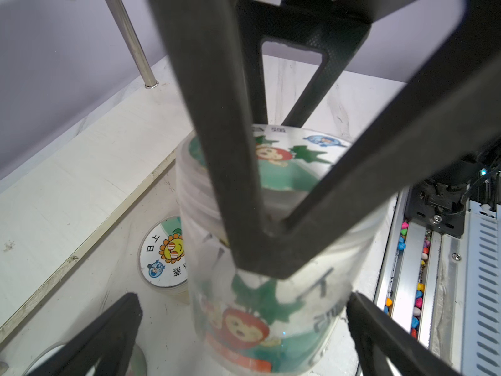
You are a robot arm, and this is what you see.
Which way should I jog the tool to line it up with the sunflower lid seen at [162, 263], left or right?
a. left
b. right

a. left

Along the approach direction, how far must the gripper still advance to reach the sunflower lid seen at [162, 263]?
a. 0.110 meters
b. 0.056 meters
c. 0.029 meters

a. 0.110 meters

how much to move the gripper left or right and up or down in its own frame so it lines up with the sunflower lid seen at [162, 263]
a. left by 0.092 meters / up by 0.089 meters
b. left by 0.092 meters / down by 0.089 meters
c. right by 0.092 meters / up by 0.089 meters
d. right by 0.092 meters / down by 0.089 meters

b. left by 0.092 meters / down by 0.089 meters

